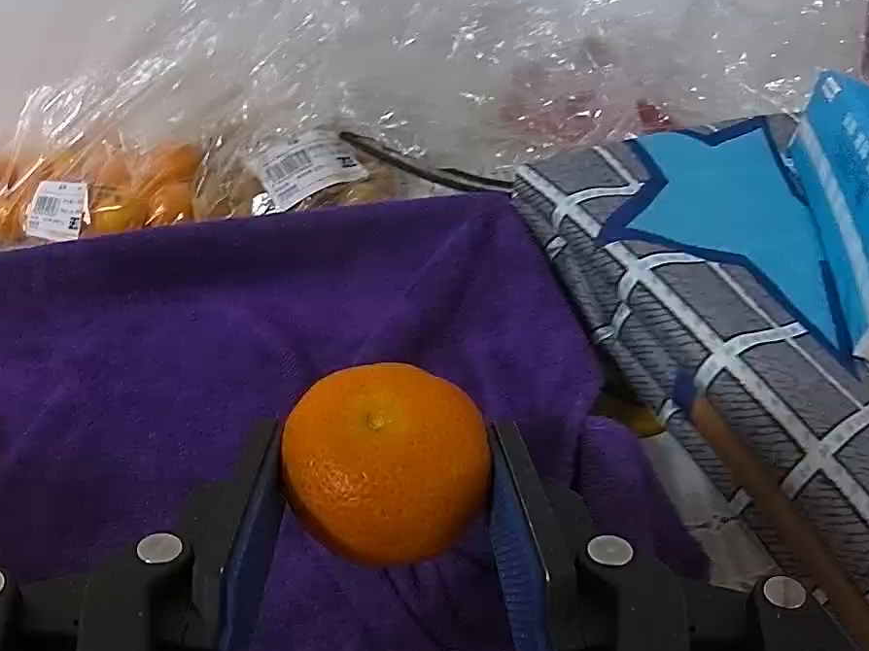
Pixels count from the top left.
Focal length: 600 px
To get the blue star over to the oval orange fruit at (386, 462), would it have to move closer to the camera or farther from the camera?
closer
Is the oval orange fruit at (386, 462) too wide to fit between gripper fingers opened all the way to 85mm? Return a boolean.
false
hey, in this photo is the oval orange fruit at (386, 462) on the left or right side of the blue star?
left
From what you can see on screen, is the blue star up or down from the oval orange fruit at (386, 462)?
up
